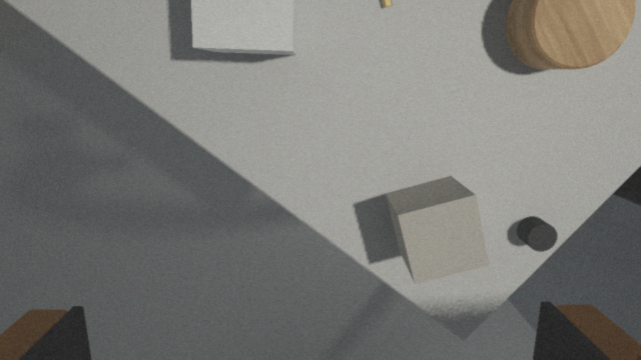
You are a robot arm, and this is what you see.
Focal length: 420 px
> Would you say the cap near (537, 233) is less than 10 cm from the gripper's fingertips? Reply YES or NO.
NO
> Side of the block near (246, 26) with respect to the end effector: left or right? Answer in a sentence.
Relative to the gripper, the block near (246, 26) is on the left.
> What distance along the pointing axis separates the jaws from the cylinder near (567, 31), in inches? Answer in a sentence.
Looking down the gripper's axis, the fingertips are behind the cylinder near (567, 31) by 6.6 in.
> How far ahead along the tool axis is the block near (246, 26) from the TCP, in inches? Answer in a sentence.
Only counting the approach direction, the block near (246, 26) is forward of the fingertip plane by 6.0 in.
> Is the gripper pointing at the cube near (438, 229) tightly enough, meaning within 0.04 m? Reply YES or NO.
NO
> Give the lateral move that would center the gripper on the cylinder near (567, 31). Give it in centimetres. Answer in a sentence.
The side offset from the fingertips to the cylinder near (567, 31) works out to 14.7 cm to the right.
